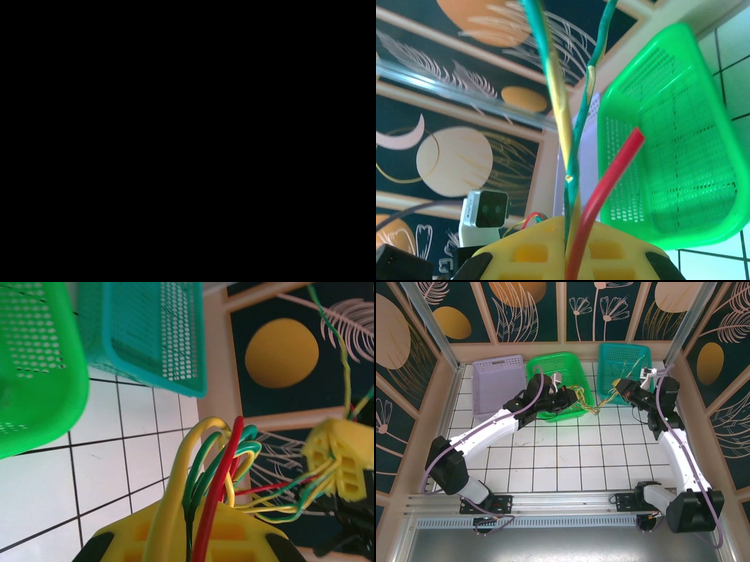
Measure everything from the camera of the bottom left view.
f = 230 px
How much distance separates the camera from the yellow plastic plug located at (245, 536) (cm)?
6.5 cm
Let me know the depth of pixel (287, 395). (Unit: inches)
23.6 in
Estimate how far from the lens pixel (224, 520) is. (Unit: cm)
7.2 cm
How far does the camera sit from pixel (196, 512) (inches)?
3.0 in
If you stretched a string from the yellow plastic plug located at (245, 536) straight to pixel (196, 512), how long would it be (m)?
0.018 m
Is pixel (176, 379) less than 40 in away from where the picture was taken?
yes
